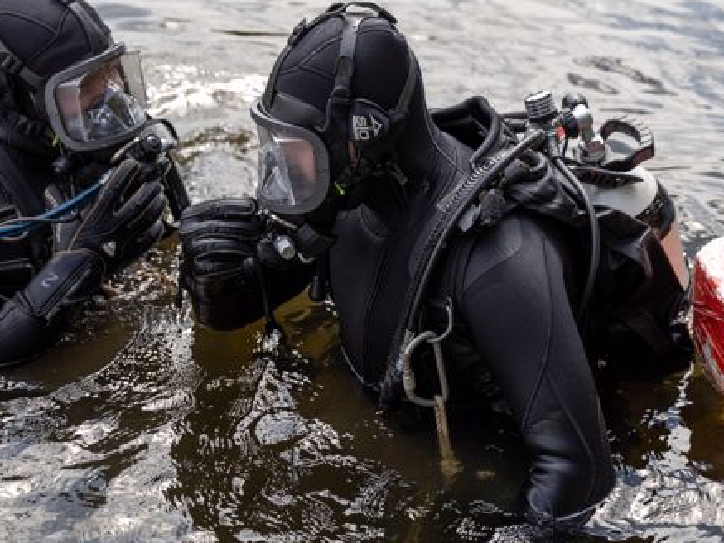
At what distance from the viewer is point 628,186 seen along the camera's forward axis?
3.96 meters

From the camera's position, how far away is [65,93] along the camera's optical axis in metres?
4.41

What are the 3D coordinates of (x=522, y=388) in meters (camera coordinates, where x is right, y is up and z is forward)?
(0.42, -0.31, 3.55)

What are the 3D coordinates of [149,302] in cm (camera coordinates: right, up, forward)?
(-79, -11, 505)

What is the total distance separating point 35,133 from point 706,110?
10.7 feet

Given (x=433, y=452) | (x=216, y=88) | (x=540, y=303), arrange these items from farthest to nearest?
(x=216, y=88) > (x=433, y=452) > (x=540, y=303)

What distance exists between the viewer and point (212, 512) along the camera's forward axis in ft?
13.3

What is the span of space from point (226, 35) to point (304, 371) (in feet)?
9.70

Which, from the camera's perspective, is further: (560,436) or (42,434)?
(42,434)

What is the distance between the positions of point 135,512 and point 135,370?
0.73 m

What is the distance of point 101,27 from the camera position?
15.0 feet

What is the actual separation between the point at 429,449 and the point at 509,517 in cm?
38

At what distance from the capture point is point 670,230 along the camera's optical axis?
13.2ft

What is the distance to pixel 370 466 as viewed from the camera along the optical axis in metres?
4.18

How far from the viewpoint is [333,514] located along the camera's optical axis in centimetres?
402

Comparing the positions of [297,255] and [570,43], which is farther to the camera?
[570,43]

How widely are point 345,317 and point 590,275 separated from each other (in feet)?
2.71

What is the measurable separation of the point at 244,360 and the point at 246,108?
1992 millimetres

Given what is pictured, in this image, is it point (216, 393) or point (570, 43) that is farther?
point (570, 43)

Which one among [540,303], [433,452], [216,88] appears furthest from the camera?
[216,88]

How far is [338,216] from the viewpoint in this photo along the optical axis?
414cm

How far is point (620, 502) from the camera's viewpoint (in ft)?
13.1

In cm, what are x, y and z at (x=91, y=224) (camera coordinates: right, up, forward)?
(-91, 16, 454)
